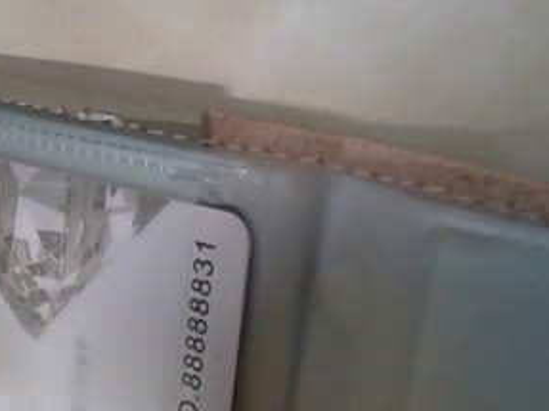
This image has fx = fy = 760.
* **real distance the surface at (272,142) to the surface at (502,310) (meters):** 0.030
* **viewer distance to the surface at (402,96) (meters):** 0.079
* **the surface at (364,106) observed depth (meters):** 0.081
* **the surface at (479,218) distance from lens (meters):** 0.069
